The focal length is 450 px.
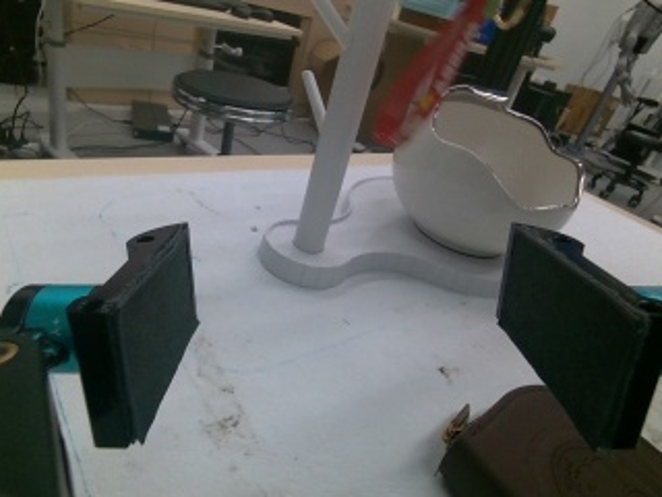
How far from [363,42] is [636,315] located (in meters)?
0.197

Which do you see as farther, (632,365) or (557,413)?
(557,413)

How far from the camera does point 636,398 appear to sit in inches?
2.98

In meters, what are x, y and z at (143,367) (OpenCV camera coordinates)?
(-0.030, 0.019, 0.069)

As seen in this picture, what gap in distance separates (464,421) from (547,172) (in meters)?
0.234

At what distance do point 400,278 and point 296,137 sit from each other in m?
2.142

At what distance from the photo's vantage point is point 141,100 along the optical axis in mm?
2161

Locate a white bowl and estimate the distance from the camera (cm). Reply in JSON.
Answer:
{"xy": [478, 177], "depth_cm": 28.6}

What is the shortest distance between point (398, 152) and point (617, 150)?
386.1 cm

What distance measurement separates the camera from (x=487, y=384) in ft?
0.801

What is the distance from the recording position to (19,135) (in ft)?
5.371

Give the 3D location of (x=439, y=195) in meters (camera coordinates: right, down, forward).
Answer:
(0.072, -0.035, 0.304)

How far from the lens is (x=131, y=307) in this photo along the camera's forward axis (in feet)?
0.219

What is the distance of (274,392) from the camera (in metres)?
0.199

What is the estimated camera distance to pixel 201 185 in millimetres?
356

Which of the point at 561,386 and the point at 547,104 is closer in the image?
the point at 561,386

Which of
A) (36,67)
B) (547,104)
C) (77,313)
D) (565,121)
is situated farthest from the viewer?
(565,121)

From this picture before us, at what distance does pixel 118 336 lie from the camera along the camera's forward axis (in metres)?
0.063
